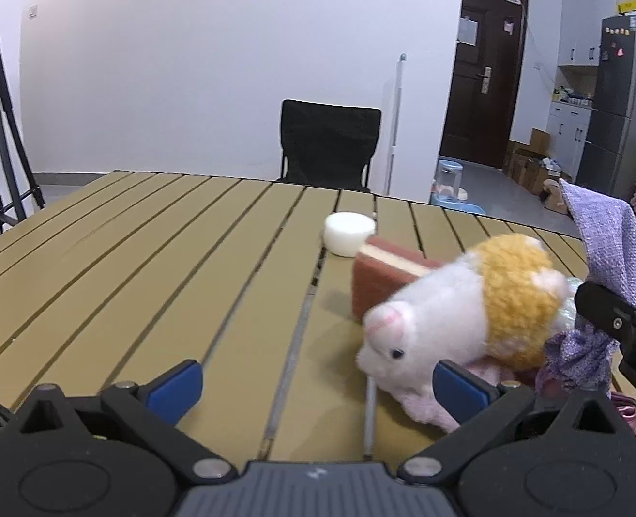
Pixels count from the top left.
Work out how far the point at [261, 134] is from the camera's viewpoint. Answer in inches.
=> About 70.7 inches.
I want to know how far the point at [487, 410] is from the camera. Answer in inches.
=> About 3.1 inches.
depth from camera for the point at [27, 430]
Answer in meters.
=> About 0.061 meters.
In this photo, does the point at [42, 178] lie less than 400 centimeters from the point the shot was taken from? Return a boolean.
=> True
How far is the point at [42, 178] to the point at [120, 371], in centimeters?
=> About 278.4 centimeters.
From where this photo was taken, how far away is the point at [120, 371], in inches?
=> About 8.9 inches.
